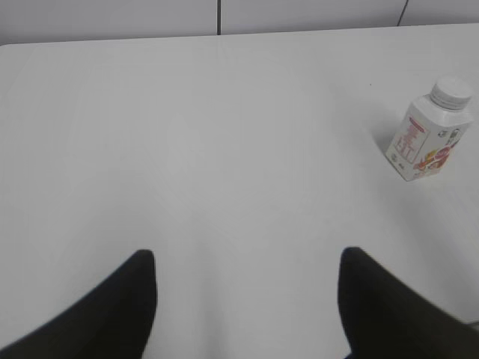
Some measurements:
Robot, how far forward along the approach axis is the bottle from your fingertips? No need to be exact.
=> Around 32 cm.
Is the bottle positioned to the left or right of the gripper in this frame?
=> Right.
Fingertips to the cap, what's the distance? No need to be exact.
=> Around 39 cm.
